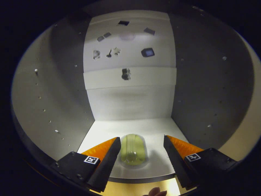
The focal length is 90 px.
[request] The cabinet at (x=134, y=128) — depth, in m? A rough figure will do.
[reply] About 0.32 metres from the camera.
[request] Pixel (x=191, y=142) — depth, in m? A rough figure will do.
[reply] About 0.19 metres from the camera.
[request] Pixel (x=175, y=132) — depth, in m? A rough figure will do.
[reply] About 0.27 metres from the camera.
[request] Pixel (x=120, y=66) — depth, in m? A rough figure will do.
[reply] About 0.30 metres from the camera.
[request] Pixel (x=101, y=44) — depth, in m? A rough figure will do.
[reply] About 0.27 metres from the camera.
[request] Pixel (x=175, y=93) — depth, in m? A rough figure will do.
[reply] About 0.31 metres from the camera.
